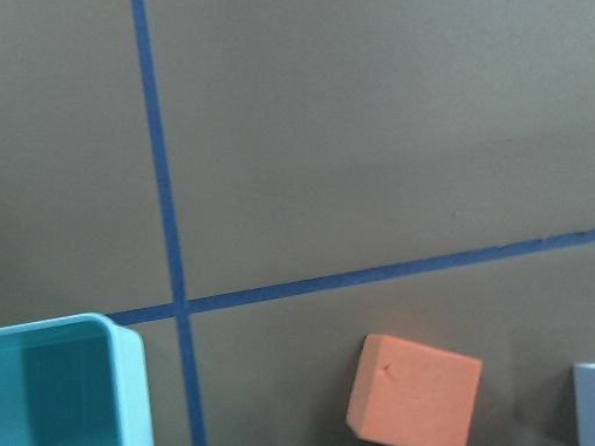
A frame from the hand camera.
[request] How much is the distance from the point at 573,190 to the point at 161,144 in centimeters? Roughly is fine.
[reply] 27
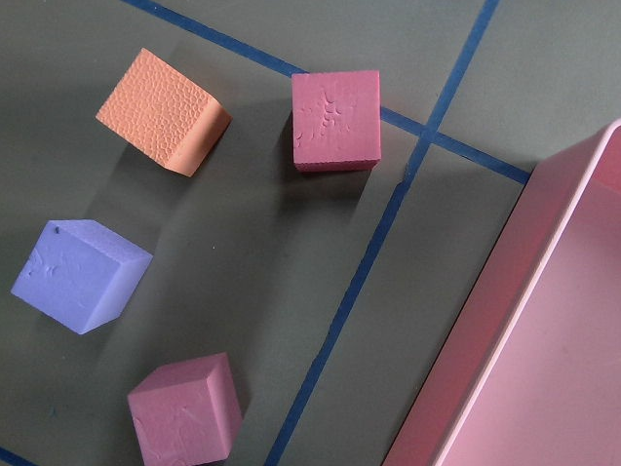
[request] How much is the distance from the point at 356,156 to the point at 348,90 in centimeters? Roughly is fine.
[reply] 5
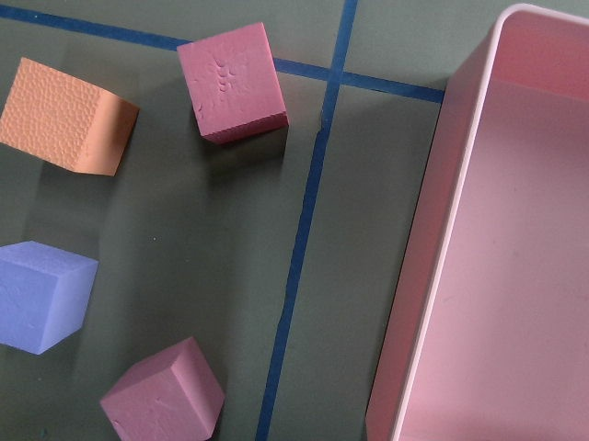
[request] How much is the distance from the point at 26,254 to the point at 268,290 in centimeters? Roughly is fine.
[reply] 18
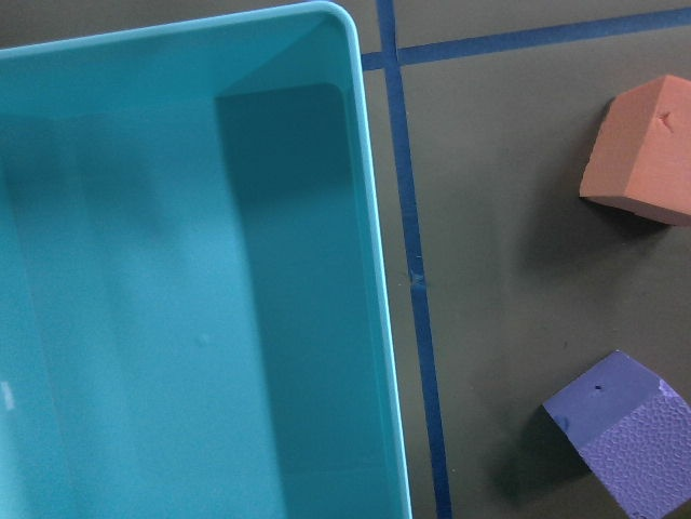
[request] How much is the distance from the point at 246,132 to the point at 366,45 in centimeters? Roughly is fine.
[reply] 9
